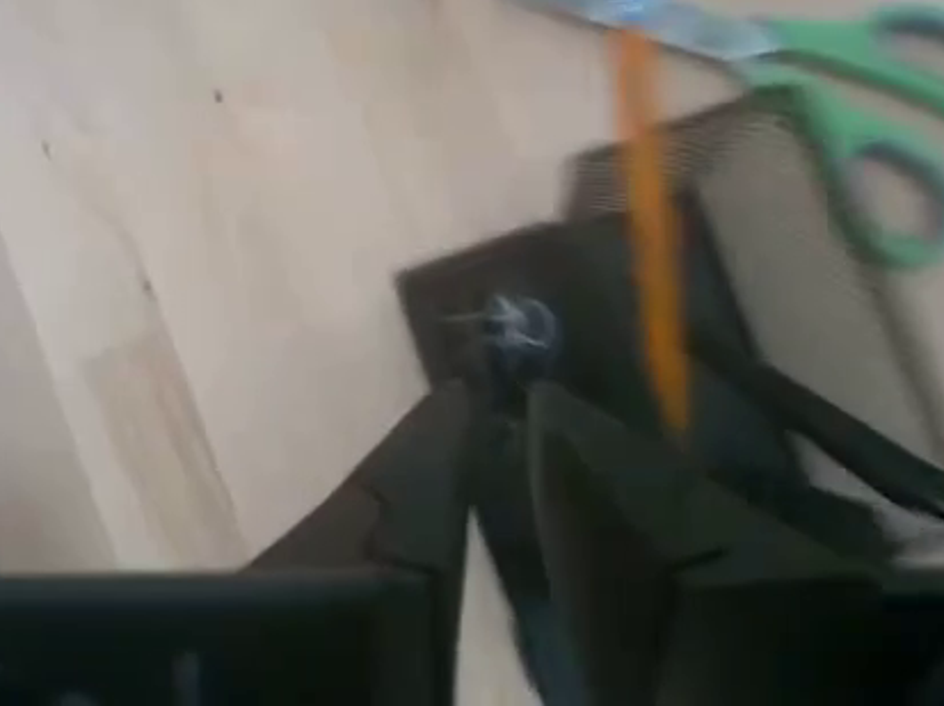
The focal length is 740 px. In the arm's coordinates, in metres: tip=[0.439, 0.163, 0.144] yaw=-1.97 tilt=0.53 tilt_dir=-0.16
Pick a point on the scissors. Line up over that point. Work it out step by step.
Scissors: pixel (771, 51)
Going straight down, the gripper lands at: (535, 414)
Offset right in the picture ~ 0.083 m
Offset up in the picture ~ 0.125 m
Picture right, in the arm's axes = (cos(yaw), sin(yaw)) = (cos(-1.97), sin(-1.97)) = (-0.389, -0.921)
Picture up, in the arm's axes = (-sin(yaw), cos(yaw)) = (0.921, -0.389)
Move = offset right * picture right + offset up * picture up = 0.083 * (-0.389, -0.921) + 0.125 * (0.921, -0.389) = (0.083, -0.125) m
New position = tip + move = (0.439, 0.163) + (0.083, -0.125) = (0.522, 0.038) m
Length of the move = sqrt(0.083**2 + (-0.125)**2) = 0.150 m
Already lined up (within 0.02 m)? 0.150 >= 0.02, so no
